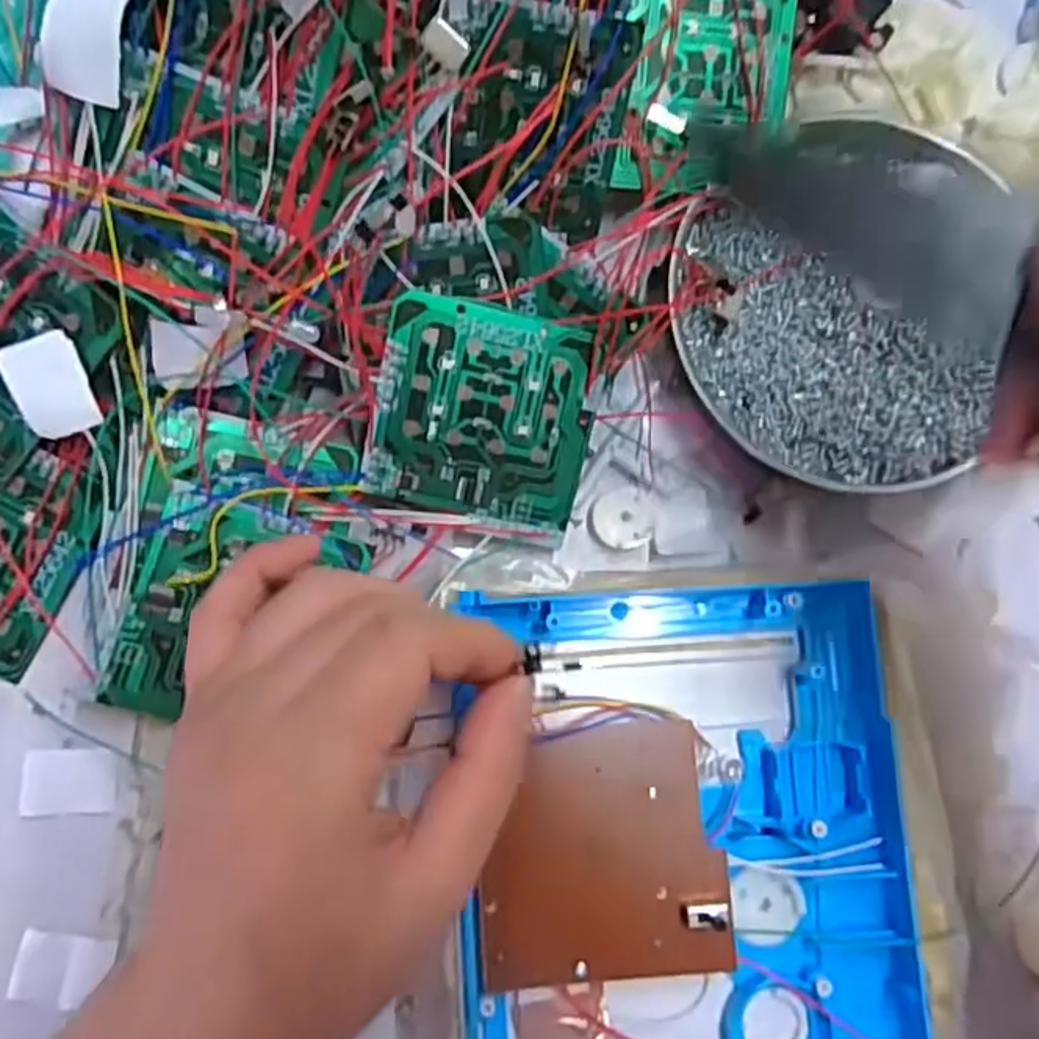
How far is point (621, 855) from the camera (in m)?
0.261
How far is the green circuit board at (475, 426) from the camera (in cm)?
29.2
